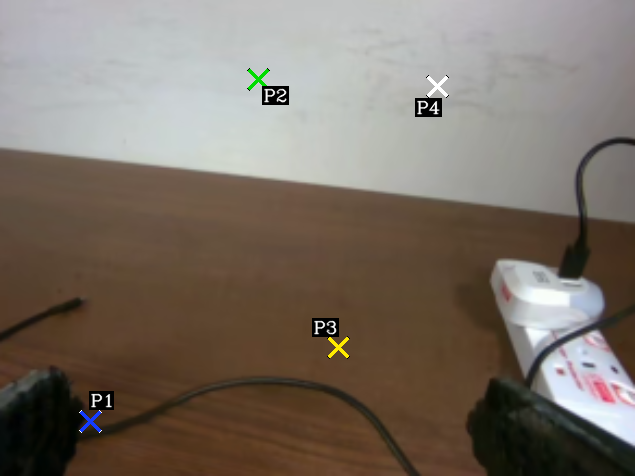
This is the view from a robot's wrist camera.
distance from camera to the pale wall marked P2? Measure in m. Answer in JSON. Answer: {"result_m": 0.558}
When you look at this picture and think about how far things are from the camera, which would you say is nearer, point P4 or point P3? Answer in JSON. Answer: {"result": "point P3"}
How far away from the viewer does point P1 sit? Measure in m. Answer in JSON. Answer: {"result_m": 0.263}
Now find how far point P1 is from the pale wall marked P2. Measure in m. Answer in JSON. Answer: {"result_m": 0.444}
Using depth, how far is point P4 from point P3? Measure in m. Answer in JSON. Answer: {"result_m": 0.359}
